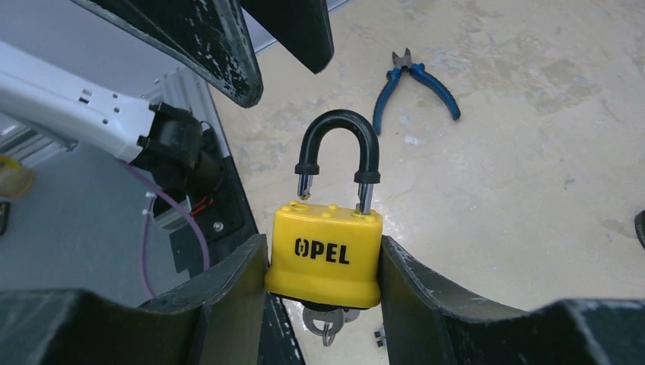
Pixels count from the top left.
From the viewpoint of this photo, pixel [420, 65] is 48.1 centimetres away.
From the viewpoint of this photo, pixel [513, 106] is 43.8 centimetres away.
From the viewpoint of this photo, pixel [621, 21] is 44.7 centimetres away.
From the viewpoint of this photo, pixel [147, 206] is 52.3 centimetres away.
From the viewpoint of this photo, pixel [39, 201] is 60.7 centimetres away.
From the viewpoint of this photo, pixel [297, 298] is 12.9 centimetres away.
